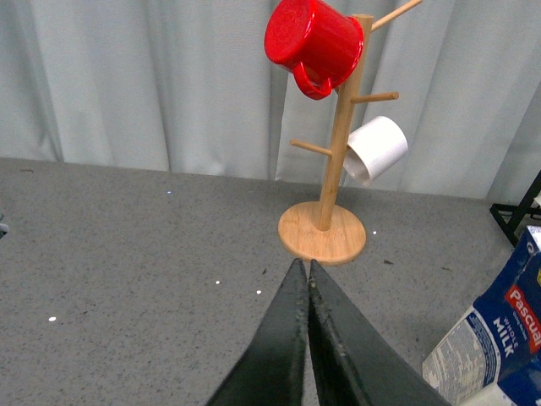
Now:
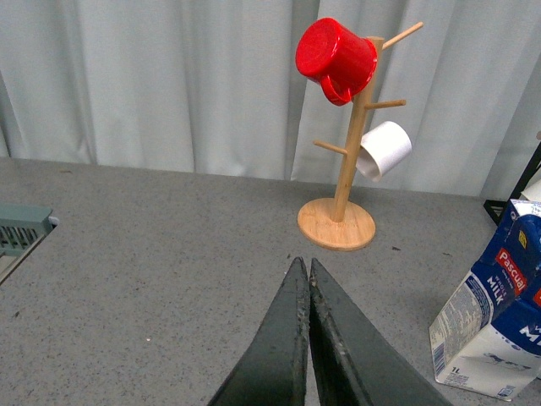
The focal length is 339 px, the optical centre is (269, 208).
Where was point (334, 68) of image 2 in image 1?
[309, 52]
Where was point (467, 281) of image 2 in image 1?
[469, 318]
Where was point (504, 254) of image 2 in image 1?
[516, 292]
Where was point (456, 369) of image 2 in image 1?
out of view
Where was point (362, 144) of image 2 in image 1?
[349, 143]
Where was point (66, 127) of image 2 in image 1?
[25, 120]
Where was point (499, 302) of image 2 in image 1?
[508, 354]
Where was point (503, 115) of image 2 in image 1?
[515, 108]
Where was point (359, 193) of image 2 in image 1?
[350, 195]
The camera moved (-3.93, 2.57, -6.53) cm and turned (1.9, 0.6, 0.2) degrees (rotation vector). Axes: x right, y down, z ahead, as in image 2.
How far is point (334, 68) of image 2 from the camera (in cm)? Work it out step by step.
Match in image 1: (309, 52)
Lens distortion: small
Without the rotation = (309, 52) rotated by (-1.9, -0.6, -0.2) degrees = (304, 65)
Parallax in x = 304 - 334 = -30 px
Pixels from centre = 304 - 269 = 35 px
Depth = (focal length · move right - pixels from centre · move ahead) / parallax = (339 · (-3.93) - 35 · (-6.53)) / (-30) = (-1332.27 - (-228.55)) / (-30) = -1103.72 / (-30) = 36.8 cm
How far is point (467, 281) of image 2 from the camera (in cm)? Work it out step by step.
Match in image 1: (469, 318)
Lens distortion: small
Without the rotation = (469, 318) rotated by (-1.9, -0.6, -0.2) degrees = (467, 329)
Parallax in y = 329 - 281 = 48 px
Pixels from centre = 329 - 208 = 121 px
Depth = (focal length · move down - pixels from centre · move ahead) / parallax = (339 · 2.57 - 121 · (-6.53)) / 48 = (871.23 - (-790.13)) / 48 = 1661.36 / 48 = 34.6 cm
